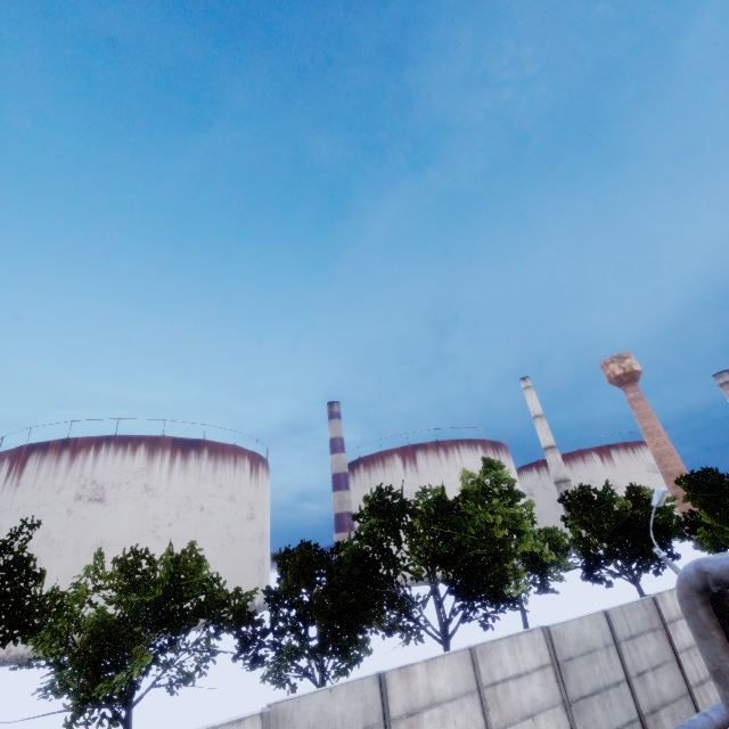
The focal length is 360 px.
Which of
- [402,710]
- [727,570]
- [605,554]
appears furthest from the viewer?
[605,554]

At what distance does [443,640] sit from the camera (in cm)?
1364

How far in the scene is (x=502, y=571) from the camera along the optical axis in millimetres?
14531

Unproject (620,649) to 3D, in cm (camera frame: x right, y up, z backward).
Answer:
(853, -952, -1216)

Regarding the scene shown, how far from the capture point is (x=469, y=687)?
32.3 ft

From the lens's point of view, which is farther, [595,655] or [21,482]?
[21,482]

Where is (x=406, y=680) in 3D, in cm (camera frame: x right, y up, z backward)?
(106, -808, -931)

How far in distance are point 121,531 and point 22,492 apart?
1739 centimetres

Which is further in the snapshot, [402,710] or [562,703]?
[562,703]

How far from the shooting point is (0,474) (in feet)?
201

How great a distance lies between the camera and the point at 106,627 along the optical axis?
34.7 feet

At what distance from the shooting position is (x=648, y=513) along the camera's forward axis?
20.2 metres

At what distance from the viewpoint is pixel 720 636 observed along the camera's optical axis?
7805mm

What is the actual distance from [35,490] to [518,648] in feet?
247

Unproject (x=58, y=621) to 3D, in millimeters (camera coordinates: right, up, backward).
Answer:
(-10043, -8434, -11969)

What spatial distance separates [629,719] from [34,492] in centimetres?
7732

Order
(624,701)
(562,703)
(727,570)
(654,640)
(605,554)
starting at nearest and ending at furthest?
(727,570), (562,703), (624,701), (654,640), (605,554)

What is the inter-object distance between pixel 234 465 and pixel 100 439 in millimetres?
23384

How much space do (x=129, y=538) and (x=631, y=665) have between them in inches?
2637

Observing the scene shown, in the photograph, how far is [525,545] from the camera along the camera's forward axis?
61.1ft

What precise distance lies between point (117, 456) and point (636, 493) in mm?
71381

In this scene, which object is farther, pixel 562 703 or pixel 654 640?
pixel 654 640

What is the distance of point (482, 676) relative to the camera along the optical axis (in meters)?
10.1
